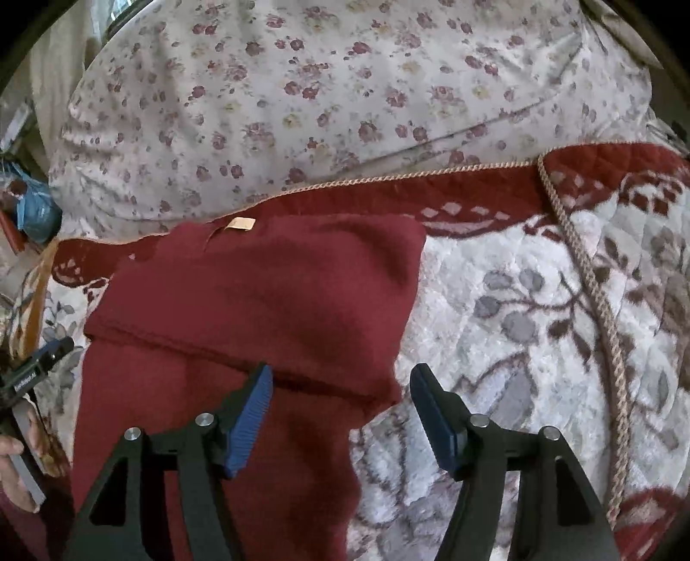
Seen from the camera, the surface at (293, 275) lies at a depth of nineteen centimetres.
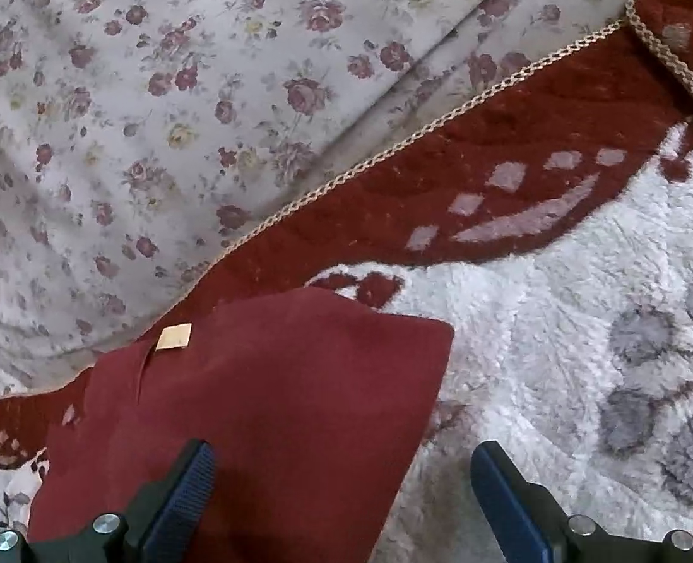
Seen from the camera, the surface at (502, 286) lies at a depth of fifteen centimetres.
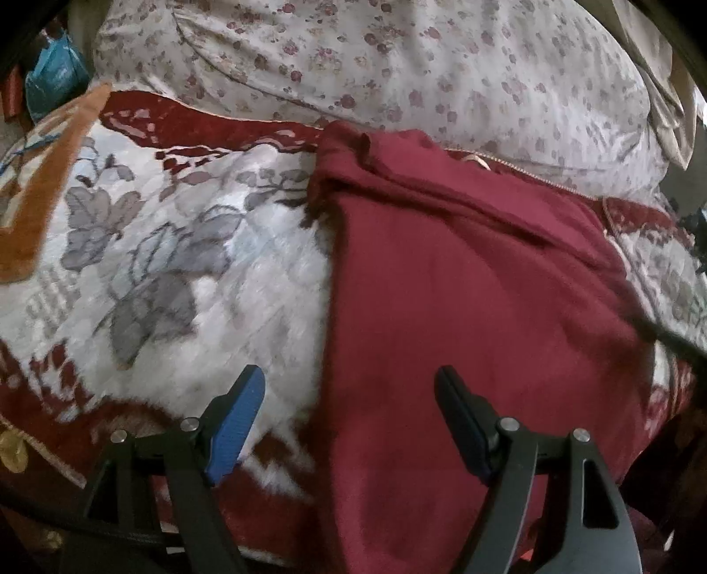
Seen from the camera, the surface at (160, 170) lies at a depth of twenty-seven centimetres.
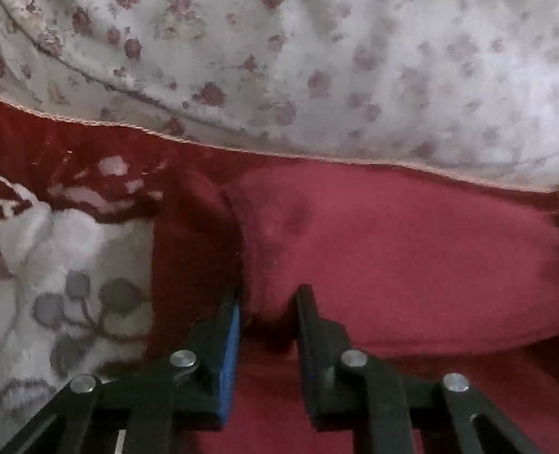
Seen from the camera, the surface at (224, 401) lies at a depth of seven centimetres.
